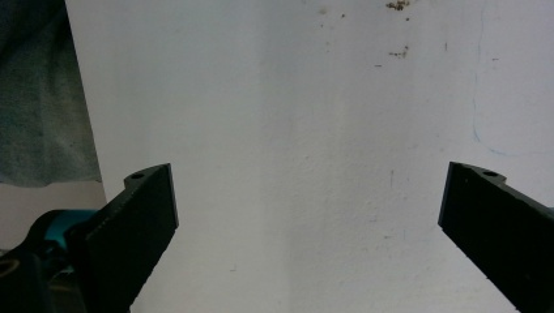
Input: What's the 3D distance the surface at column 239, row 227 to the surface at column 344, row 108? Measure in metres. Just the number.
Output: 0.130
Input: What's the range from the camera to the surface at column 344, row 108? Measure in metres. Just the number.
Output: 0.219
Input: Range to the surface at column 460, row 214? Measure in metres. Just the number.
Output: 0.090
